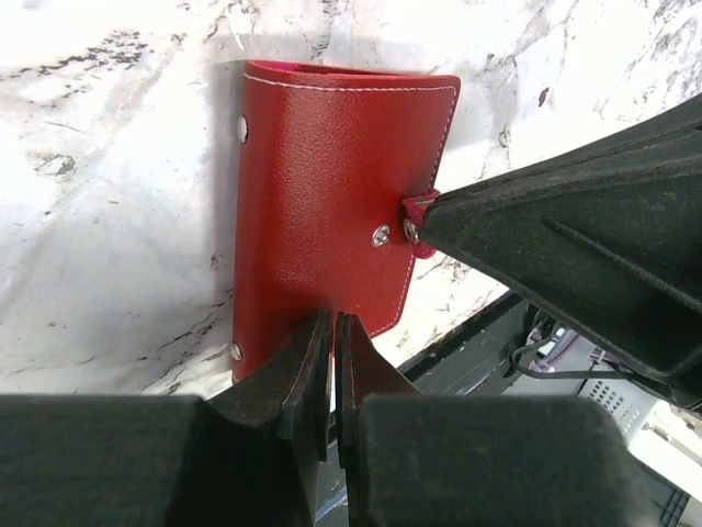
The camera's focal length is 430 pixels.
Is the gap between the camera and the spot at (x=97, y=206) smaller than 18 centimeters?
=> Yes
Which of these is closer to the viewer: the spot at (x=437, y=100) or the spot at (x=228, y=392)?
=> Comparing the spot at (x=437, y=100) and the spot at (x=228, y=392), the smaller distance from the camera belongs to the spot at (x=228, y=392).
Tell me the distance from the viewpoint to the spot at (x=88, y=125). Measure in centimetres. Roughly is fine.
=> The depth of the spot at (x=88, y=125) is 9 centimeters.
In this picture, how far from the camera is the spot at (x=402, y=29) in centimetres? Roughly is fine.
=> Looking through the camera, the spot at (x=402, y=29) is about 14 centimeters away.
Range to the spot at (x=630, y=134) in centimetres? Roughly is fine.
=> The camera is separated from the spot at (x=630, y=134) by 12 centimeters.
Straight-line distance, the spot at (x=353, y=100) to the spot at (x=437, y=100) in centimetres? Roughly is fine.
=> A string stretched from the spot at (x=353, y=100) to the spot at (x=437, y=100) would measure 4 centimeters.
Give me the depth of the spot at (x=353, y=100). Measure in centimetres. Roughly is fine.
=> From where the picture was taken, the spot at (x=353, y=100) is about 11 centimeters away.
